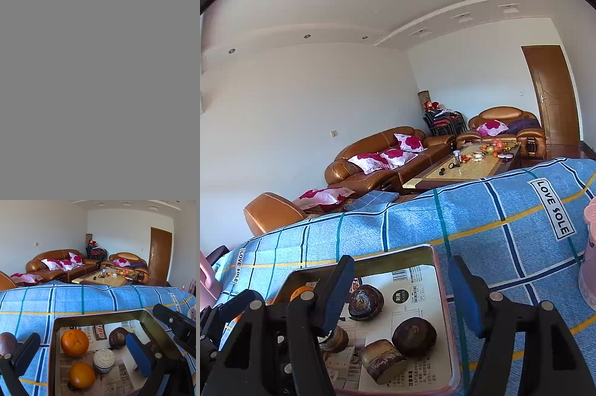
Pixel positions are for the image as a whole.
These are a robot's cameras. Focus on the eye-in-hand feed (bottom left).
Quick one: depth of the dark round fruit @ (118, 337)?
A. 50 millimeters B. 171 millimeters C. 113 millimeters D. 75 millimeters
B.

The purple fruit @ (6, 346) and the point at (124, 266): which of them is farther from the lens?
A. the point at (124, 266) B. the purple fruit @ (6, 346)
A.

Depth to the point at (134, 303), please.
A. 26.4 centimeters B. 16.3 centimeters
A.

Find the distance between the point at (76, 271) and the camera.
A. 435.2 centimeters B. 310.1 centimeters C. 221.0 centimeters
C.

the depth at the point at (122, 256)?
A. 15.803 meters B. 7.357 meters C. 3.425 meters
C.

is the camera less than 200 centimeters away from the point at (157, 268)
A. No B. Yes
A.

